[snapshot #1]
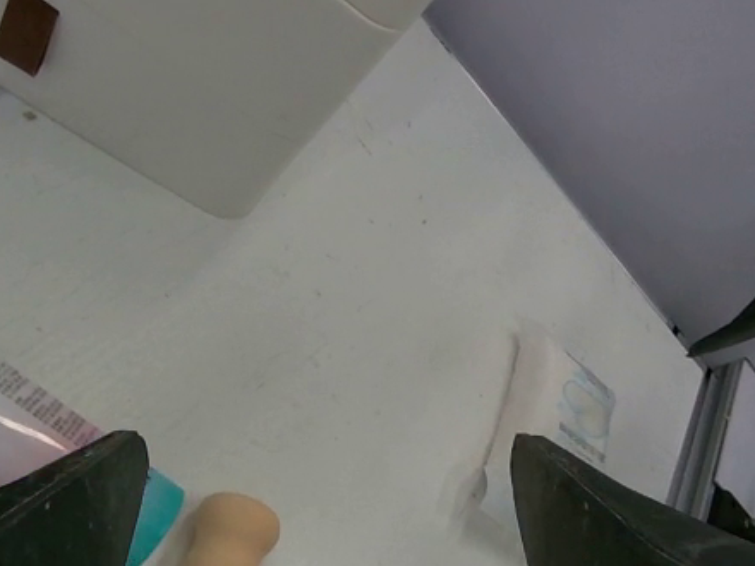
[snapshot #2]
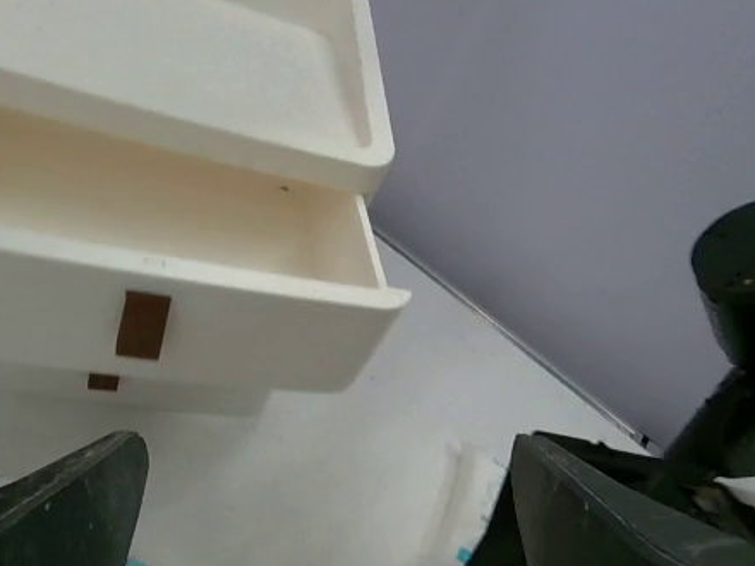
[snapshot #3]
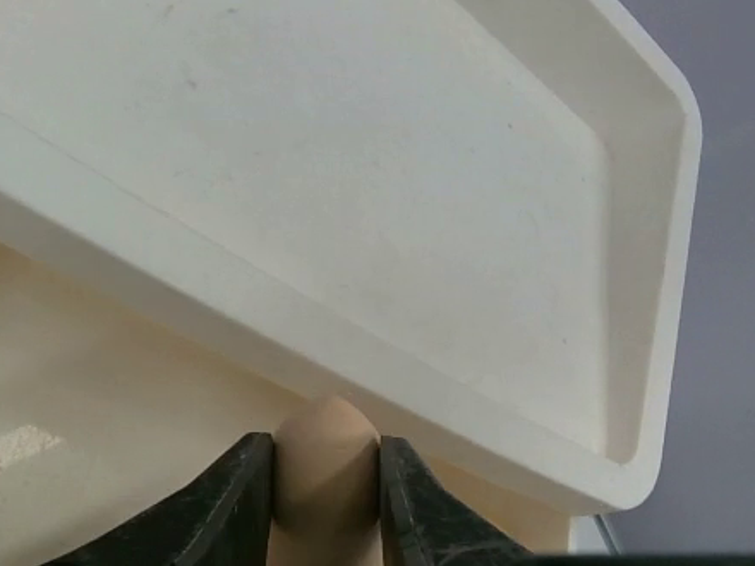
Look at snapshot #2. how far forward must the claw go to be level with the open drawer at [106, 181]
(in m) Approx. 0.275 m
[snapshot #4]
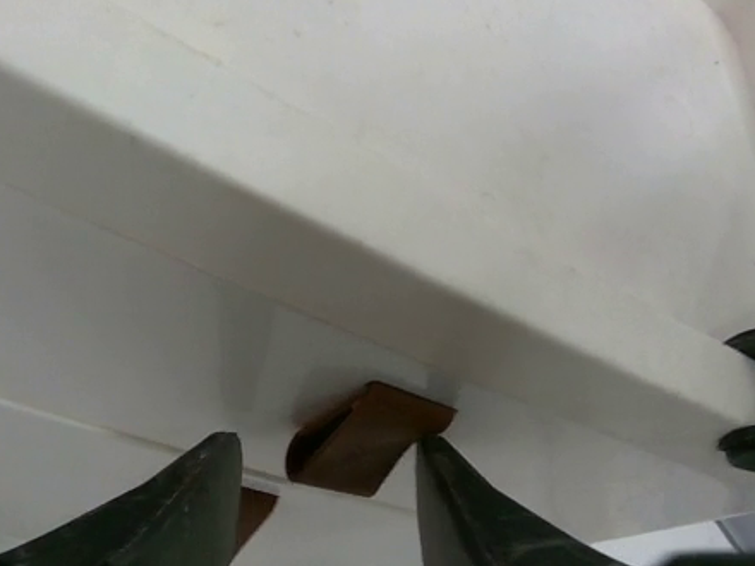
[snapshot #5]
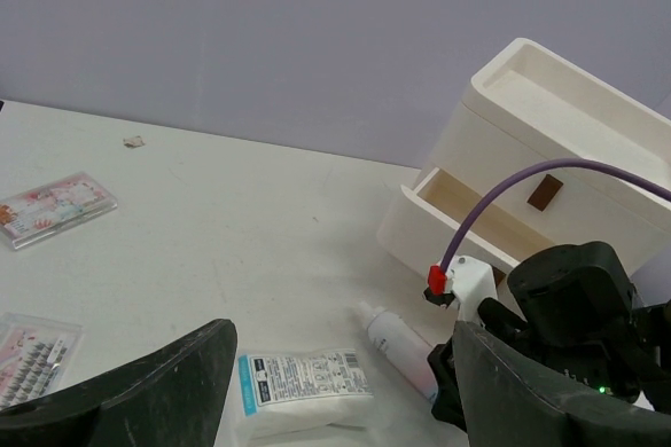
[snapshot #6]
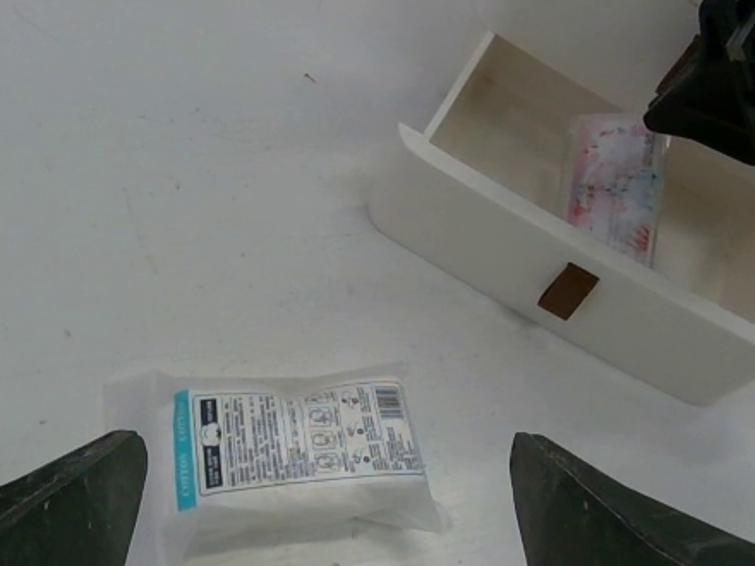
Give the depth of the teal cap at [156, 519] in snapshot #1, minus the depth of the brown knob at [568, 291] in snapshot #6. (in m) -0.132 m
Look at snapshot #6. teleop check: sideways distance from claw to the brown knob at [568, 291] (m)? 0.133 m right
